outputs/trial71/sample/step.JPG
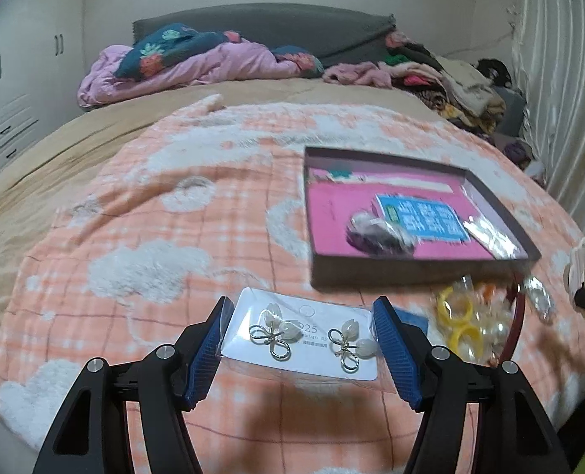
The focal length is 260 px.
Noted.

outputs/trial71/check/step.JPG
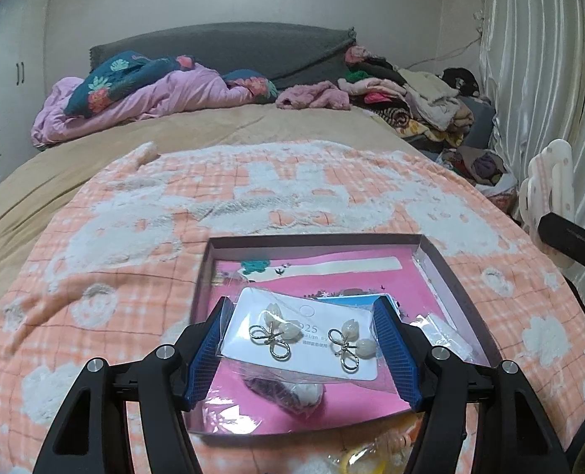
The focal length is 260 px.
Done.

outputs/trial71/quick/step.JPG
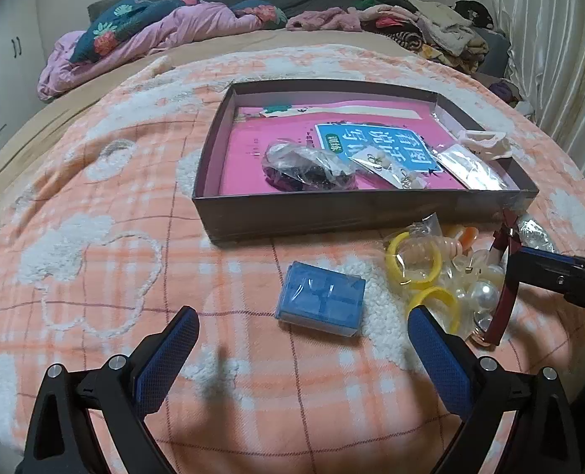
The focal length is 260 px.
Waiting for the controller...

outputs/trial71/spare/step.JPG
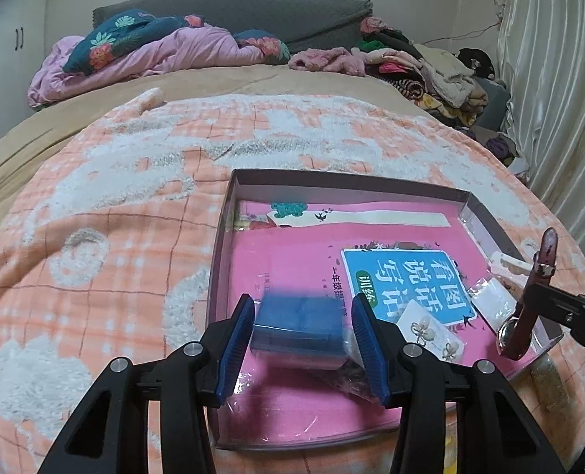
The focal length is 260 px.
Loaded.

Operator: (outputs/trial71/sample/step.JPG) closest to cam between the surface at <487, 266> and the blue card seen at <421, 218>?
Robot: the surface at <487, 266>
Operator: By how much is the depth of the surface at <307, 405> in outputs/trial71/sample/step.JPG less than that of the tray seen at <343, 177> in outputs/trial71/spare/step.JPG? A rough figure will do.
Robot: 0.11 m
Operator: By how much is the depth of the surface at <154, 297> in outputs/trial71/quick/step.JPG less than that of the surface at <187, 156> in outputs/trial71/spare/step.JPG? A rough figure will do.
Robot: 0.18 m
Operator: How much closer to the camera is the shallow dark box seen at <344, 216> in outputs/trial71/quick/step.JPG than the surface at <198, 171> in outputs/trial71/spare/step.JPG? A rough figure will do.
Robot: 0.13 m
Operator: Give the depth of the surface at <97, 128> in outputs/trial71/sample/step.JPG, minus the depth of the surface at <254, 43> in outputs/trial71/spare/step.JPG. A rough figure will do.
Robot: -0.40 m
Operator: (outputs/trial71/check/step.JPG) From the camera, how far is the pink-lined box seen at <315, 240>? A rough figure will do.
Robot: 0.34 m
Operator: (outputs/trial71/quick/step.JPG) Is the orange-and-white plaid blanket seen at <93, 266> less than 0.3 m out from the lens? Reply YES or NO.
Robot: YES
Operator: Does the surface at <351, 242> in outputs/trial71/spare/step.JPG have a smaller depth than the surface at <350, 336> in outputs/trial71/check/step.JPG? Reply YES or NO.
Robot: NO
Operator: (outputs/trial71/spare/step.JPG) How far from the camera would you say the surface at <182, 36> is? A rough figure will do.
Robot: 0.90 m
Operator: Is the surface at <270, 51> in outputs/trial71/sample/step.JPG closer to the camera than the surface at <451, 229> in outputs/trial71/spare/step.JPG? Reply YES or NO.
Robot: NO
